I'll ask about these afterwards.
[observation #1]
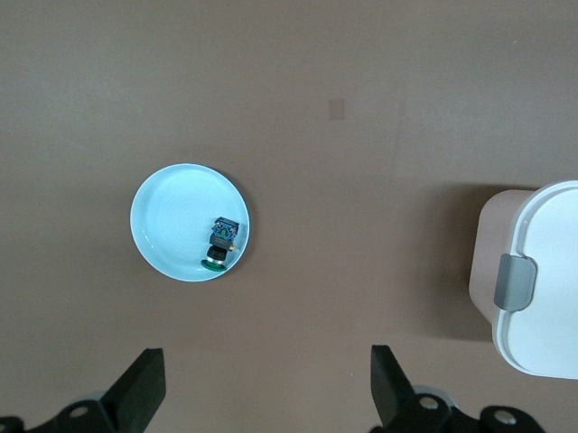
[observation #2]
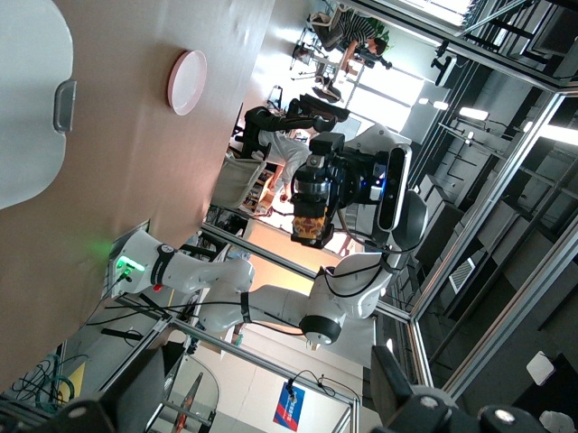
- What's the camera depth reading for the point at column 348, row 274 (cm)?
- approx. 86.0 cm
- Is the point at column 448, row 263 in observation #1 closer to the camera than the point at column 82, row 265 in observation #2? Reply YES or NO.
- YES
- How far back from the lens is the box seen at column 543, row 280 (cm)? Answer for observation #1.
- approx. 39.1 cm
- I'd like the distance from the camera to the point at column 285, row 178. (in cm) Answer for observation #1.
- approx. 53.1 cm
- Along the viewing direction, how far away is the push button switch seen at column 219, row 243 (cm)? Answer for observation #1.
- approx. 52.3 cm
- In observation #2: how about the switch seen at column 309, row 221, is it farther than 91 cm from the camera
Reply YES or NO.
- NO
